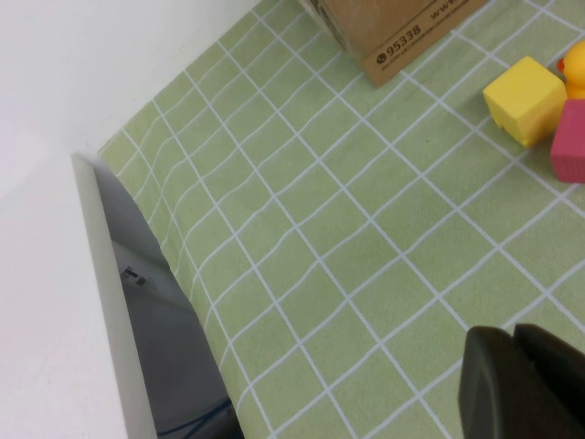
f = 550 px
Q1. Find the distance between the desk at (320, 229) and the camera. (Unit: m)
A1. 0.44 m

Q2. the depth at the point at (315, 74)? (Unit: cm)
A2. 52 cm

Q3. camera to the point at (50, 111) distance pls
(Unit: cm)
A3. 60 cm

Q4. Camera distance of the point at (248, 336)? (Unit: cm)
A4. 43 cm

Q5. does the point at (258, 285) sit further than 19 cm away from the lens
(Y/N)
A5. Y

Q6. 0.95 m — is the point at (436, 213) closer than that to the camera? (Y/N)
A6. Y

